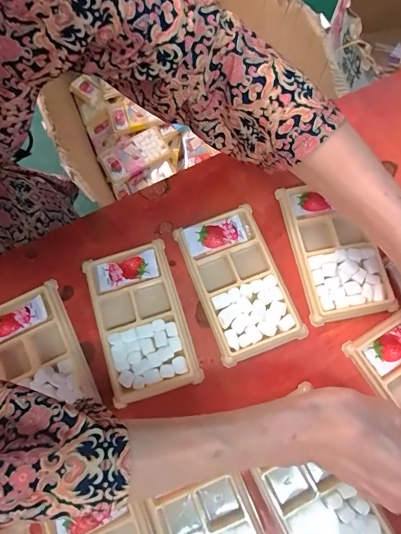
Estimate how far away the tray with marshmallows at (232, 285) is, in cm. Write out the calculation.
Edges: (212, 217), (266, 351)
Real size ≈ 13.5 cm
Apparent size = √((266 - 212)² + (351 - 217)²) = 144 px
Focal length ≈ 360 px
Distance = focal length × real size / apparent size = 360 × 13.5 / 144 = 33.8 cm
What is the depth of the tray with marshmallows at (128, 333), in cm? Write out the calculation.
Edges: (118, 253), (161, 394)
Real size ≈ 13.5 cm
Apparent size = √((161 - 118)² + (394 - 253)²) = 147 px
Distance = focal length × real size / apparent size = 360 × 13.5 / 147 = 33.1 cm
